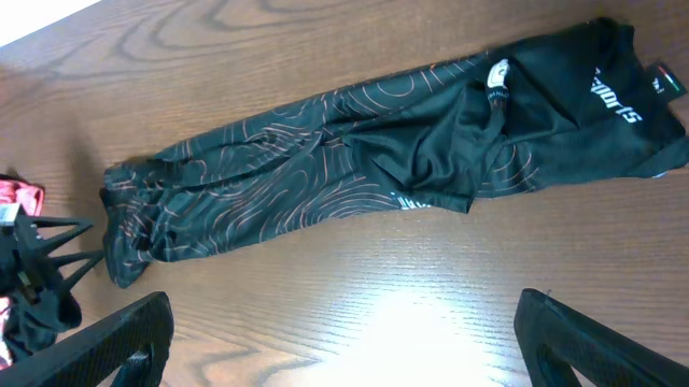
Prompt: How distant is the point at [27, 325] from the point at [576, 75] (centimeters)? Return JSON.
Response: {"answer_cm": 82.3}

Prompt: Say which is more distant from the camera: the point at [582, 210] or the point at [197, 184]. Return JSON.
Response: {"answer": "point at [197, 184]"}

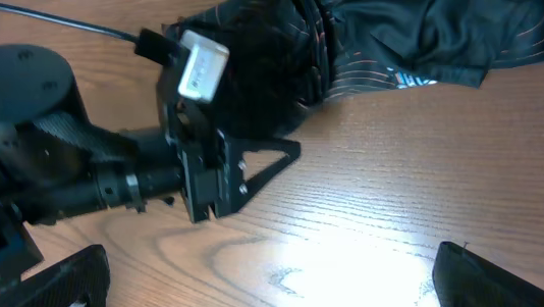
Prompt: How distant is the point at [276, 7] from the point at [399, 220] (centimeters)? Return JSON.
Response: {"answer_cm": 24.0}

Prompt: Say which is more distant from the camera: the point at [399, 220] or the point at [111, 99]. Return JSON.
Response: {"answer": "point at [111, 99]"}

